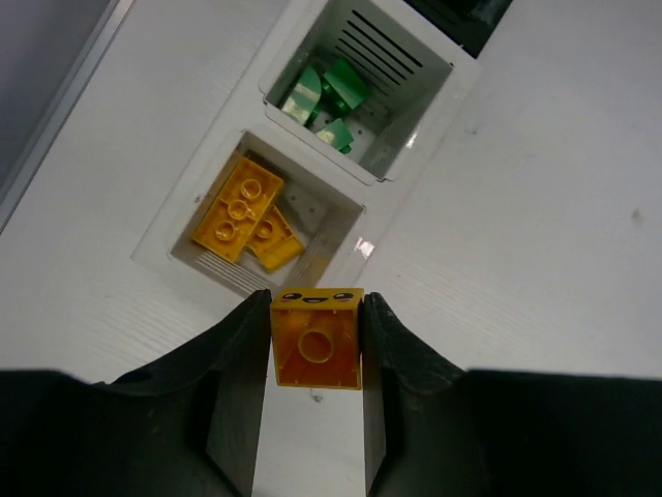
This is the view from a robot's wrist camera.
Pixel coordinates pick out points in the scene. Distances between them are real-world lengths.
The distance separating point (x=557, y=110) and point (x=311, y=68) is roughly 9.5 inches.
Of point (x=557, y=110) and point (x=408, y=405), the one farther from the camera is point (x=557, y=110).
From where the picture was taken, point (x=311, y=68) is about 10.8 inches away.
